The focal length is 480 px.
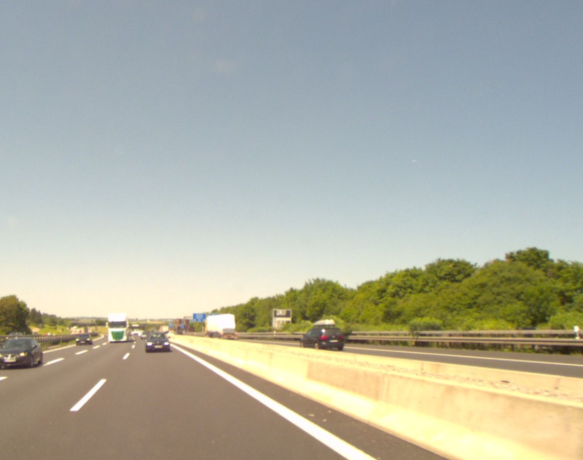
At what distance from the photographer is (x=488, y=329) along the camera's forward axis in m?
30.8

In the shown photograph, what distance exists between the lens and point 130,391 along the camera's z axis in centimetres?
1189

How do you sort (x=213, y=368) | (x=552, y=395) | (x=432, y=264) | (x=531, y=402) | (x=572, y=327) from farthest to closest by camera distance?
(x=432, y=264)
(x=572, y=327)
(x=213, y=368)
(x=552, y=395)
(x=531, y=402)

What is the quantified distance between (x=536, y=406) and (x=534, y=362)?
52.0ft

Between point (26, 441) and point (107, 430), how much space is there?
136cm

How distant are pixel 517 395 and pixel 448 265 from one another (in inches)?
3175

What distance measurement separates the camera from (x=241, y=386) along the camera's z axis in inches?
502

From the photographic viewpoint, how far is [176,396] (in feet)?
35.5

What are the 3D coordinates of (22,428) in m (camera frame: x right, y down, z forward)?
(-4.60, 3.33, 6.96)

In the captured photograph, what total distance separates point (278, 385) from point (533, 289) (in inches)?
2434

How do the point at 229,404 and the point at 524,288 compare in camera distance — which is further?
the point at 524,288

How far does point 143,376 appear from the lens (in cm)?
1560

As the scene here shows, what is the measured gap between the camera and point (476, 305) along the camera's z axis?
72618 millimetres

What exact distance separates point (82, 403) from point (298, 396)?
4.92 meters

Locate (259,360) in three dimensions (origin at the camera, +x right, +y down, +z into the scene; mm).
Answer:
(-1084, 4192, 15410)

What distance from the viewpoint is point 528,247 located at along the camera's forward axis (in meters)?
79.9

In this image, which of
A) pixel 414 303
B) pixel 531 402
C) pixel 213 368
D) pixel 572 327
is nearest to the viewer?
pixel 531 402

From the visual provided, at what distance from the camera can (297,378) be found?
1129 centimetres

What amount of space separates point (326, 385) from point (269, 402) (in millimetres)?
1484

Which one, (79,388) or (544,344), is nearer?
(79,388)

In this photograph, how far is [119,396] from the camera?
1083cm

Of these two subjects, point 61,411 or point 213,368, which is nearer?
point 61,411

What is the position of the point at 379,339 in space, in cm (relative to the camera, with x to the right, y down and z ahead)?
(683, 923, 4233)
